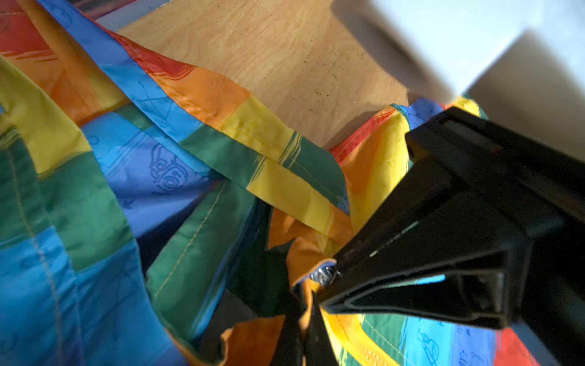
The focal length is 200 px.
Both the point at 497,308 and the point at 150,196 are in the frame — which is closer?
the point at 497,308

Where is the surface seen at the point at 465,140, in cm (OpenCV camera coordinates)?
(7.1, -1.6, 8.5)

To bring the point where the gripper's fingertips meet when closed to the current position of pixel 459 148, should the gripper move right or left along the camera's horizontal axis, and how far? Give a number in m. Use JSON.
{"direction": "right", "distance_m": 0.067}

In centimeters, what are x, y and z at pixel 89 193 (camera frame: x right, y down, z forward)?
(-9.5, 0.5, 9.4)

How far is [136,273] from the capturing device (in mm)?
86

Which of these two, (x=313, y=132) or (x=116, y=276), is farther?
(x=313, y=132)

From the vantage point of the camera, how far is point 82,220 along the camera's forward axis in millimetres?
89

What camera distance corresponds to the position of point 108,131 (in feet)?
0.363

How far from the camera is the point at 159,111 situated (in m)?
0.125

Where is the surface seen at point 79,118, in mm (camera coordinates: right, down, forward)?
(-123, -34, 117)

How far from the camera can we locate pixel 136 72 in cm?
12.6

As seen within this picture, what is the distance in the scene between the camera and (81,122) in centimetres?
11.7

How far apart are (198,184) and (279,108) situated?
0.129 m

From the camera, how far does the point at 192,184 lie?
12.4 cm

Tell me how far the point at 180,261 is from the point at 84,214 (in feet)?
0.147

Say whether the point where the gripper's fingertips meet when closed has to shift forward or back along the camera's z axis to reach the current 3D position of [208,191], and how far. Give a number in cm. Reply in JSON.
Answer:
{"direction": "forward", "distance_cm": 2.7}

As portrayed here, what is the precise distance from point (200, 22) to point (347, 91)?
19.3 cm

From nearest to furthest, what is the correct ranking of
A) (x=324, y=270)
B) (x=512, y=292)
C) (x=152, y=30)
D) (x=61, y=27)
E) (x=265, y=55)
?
(x=512, y=292) → (x=324, y=270) → (x=61, y=27) → (x=152, y=30) → (x=265, y=55)

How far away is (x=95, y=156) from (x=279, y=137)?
0.105 metres

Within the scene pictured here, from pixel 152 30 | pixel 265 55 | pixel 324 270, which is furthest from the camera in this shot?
pixel 265 55

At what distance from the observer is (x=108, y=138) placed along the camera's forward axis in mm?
109

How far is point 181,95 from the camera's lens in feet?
0.449

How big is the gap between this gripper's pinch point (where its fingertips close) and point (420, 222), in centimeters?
6.2

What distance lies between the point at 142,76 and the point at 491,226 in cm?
18.4

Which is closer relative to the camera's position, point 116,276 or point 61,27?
point 116,276

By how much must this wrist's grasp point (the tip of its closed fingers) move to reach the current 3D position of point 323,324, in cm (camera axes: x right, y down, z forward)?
(1.0, -0.4, -2.4)

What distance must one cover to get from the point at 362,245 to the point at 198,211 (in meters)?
0.086
